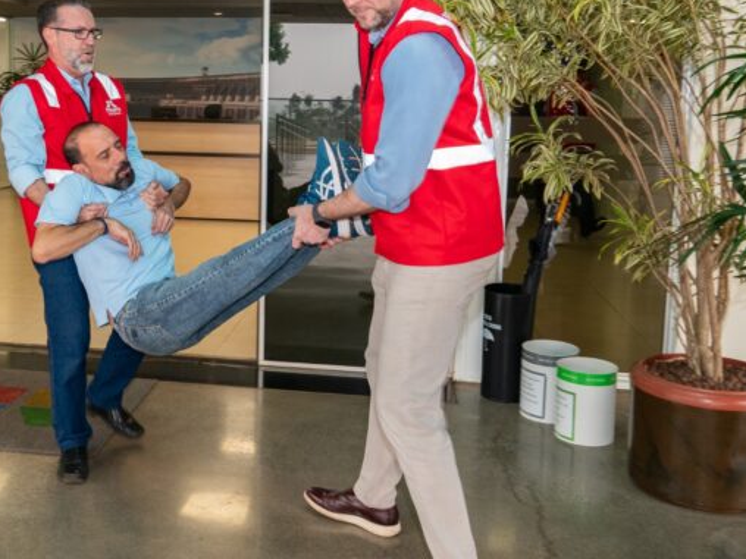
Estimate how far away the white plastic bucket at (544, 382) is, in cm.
358.6
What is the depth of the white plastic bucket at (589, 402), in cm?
334.4
